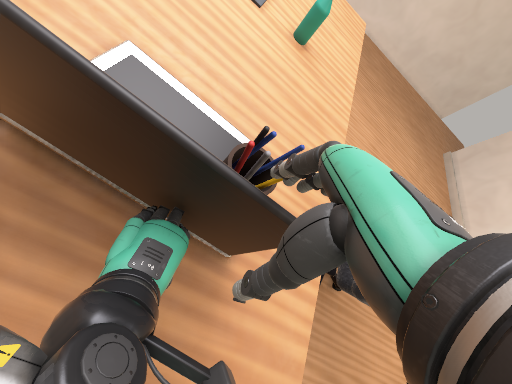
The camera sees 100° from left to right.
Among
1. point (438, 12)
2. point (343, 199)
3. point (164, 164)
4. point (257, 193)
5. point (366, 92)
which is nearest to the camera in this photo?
point (343, 199)

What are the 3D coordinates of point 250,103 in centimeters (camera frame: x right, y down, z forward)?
(-1.7, -26.6, 64.4)

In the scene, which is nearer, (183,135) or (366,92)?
(183,135)

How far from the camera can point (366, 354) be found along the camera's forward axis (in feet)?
4.969

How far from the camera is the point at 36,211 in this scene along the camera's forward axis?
0.333m

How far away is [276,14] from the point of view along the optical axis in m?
0.881

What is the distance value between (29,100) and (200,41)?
0.501m

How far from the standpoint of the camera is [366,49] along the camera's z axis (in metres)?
3.391

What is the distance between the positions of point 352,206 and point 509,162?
173.09 inches

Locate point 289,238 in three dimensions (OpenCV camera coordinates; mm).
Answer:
(17, 23, 107)

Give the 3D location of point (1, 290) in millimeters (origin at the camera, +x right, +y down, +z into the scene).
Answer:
(-346, 134, 291)

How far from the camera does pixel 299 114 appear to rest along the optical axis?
0.750 m

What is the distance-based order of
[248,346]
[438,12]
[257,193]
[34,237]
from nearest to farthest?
[257,193] → [34,237] → [248,346] → [438,12]

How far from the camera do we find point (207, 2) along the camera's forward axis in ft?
2.255

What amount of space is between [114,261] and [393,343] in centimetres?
221.7

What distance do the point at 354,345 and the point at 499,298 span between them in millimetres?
1887

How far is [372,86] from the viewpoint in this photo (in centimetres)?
305.3

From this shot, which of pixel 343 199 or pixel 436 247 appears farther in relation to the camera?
pixel 343 199

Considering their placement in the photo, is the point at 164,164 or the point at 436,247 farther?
the point at 164,164

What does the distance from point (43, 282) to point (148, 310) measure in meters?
0.272

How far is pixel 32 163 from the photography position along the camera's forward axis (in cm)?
34.8

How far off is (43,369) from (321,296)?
1604 mm

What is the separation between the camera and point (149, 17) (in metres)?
0.555
